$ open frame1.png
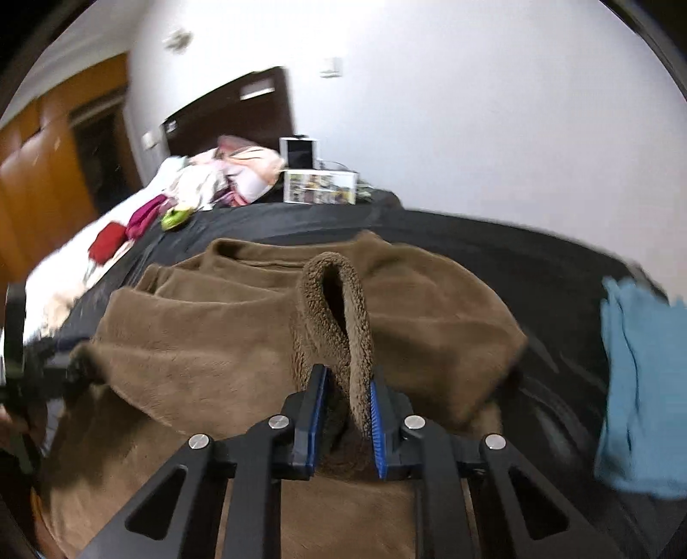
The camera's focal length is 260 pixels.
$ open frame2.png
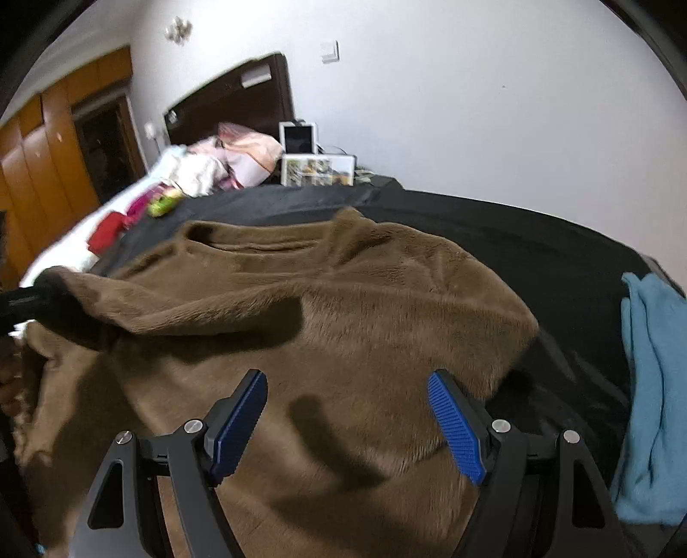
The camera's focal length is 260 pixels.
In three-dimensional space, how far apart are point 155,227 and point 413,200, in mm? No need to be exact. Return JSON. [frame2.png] {"estimate_mm": 493}
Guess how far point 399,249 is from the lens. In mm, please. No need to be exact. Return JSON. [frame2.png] {"estimate_mm": 245}
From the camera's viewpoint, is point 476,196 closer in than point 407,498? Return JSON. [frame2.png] {"estimate": false}
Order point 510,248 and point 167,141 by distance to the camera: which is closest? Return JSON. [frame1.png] {"estimate": "point 510,248"}
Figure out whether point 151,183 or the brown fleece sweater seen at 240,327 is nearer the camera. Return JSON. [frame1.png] {"estimate": "brown fleece sweater seen at 240,327"}
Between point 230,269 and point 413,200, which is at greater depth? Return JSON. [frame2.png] {"estimate": "point 413,200"}
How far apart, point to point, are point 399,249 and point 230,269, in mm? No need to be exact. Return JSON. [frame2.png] {"estimate_mm": 175}
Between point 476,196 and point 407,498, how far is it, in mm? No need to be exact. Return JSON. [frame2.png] {"estimate_mm": 952}
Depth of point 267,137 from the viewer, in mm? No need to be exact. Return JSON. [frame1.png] {"estimate_mm": 1085}
